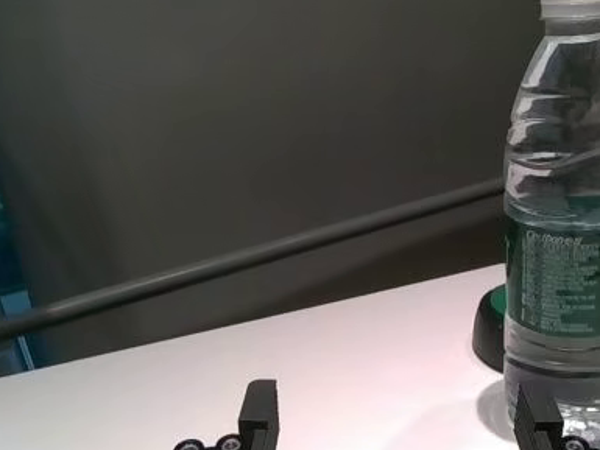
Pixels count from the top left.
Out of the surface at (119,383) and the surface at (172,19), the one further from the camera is the surface at (172,19).
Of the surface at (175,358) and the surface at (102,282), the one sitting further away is the surface at (102,282).
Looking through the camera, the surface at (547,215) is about 0.23 m away.
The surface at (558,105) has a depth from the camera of 0.22 m.
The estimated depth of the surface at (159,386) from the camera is 0.41 m.
